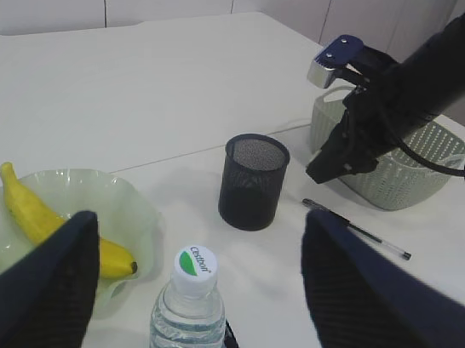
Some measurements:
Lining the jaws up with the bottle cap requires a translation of 2 millimeters to the left and 119 millimeters down.
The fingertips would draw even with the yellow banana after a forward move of 323 millimeters.
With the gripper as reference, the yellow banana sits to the left.
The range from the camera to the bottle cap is 292 millimeters.
